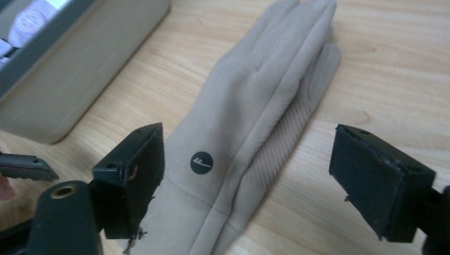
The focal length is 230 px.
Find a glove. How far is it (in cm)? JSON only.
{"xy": [255, 122], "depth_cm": 17.2}
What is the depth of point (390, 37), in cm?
18.9
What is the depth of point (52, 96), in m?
0.237
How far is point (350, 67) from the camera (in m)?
0.188
